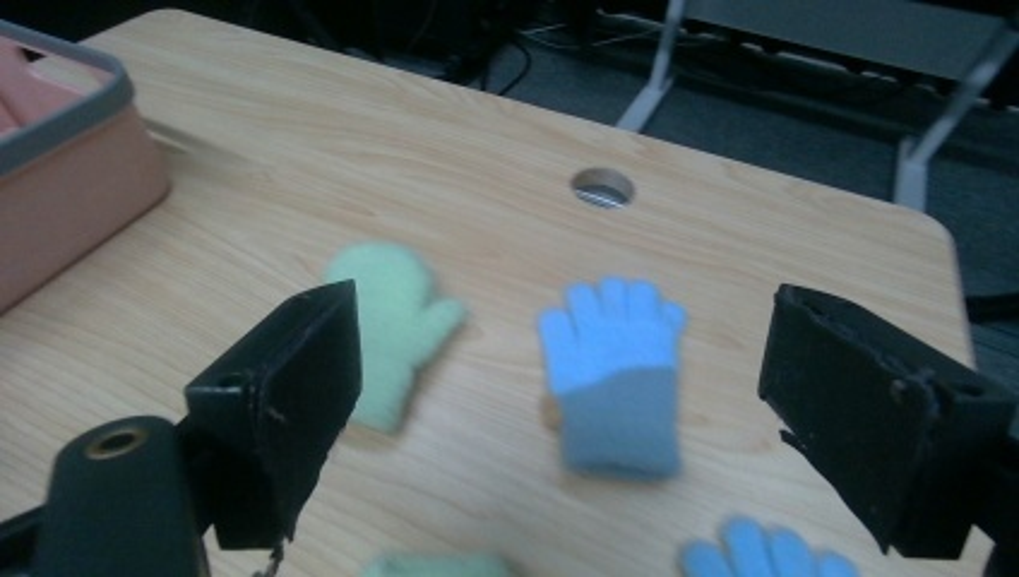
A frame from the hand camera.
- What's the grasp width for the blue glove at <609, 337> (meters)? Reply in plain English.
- Just about 0.068 m.
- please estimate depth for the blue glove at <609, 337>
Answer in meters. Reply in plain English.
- Approximately 0.301 m.
